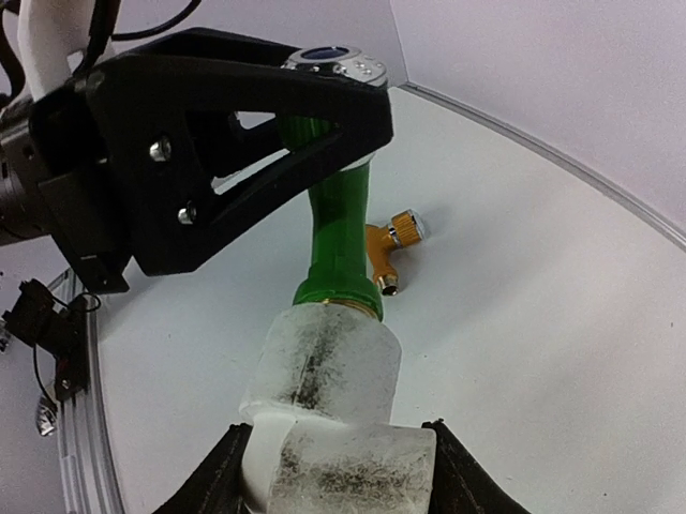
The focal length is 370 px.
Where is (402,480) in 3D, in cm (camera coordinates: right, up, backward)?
(1.3, -4.2, -6.1)

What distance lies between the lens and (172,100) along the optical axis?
0.080 metres

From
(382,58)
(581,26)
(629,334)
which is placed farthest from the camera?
(382,58)

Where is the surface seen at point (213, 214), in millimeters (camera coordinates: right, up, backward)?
(-36, 13, -106)

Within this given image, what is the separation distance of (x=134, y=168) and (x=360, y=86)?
0.213ft

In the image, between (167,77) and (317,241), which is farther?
(317,241)

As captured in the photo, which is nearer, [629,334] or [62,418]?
[629,334]

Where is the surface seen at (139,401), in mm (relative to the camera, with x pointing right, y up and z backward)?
(-249, -183, -402)

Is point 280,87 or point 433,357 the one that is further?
point 433,357

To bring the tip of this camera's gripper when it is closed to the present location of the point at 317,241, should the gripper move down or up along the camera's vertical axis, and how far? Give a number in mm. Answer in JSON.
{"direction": "up", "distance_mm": 57}

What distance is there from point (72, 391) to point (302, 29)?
69.7cm

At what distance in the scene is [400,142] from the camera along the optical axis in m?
0.560

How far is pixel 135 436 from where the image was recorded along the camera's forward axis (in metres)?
0.370

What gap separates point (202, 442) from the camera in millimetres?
346

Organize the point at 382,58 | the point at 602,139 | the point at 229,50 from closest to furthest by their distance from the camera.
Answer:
the point at 229,50, the point at 602,139, the point at 382,58

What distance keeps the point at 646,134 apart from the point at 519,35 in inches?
8.60

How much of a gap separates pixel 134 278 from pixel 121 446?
0.285 m

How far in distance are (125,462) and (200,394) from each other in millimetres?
139

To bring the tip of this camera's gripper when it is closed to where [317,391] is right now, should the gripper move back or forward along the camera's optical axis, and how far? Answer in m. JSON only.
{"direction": "back", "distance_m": 0.018}

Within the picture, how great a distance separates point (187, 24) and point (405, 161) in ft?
1.343

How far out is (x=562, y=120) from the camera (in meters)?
0.434

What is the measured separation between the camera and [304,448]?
0.068m

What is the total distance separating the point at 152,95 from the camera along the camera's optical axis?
0.253ft

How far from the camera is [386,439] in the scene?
6.9cm

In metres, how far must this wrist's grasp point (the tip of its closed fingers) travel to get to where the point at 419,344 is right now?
0.270

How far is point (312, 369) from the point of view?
7.9cm

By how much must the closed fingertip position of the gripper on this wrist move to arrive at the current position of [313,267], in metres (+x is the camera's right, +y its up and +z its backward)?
(-0.009, 0.048, -0.025)
